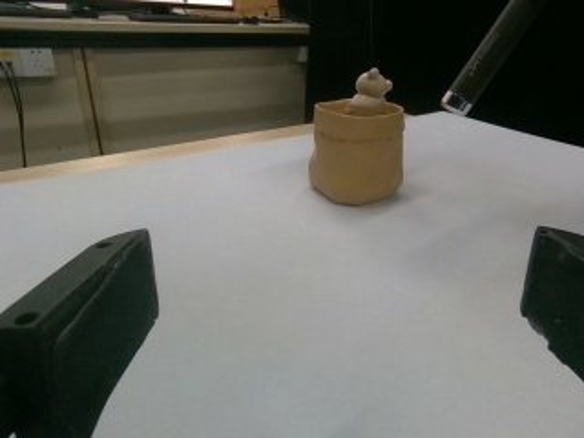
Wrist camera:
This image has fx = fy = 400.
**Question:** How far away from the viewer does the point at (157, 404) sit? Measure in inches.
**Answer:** That's 6.6 in.

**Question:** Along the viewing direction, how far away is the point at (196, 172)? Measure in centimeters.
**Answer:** It's roughly 39.0 cm from the lens.

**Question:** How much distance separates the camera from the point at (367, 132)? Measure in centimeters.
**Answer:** Approximately 31.0 cm.

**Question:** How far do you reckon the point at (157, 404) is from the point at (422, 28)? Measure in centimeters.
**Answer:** It comes to 118.5 cm.

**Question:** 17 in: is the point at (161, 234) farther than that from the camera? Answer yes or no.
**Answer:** no

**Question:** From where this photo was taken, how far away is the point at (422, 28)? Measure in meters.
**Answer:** Somewhere near 1.092 m.

